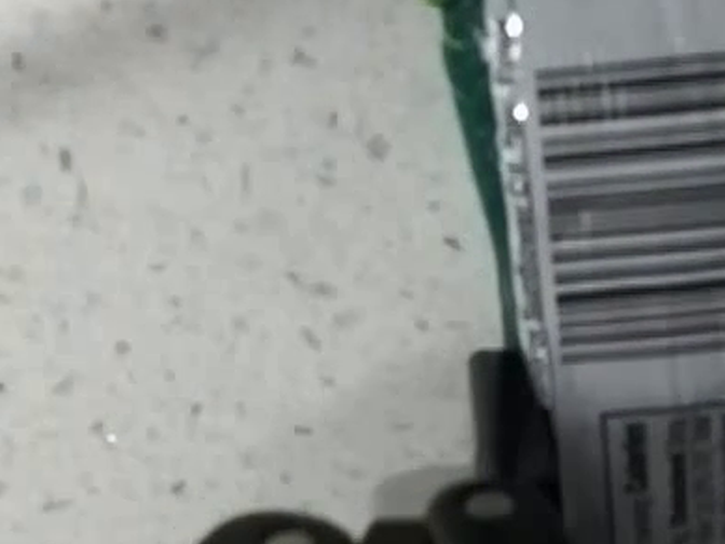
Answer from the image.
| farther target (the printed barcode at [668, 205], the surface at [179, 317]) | The surface at [179, 317] |
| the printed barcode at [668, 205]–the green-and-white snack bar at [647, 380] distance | 0.020 metres |
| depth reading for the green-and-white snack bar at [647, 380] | 0.151 metres |
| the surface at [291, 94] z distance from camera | 0.178 metres |
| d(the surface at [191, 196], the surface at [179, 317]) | 0.018 metres |
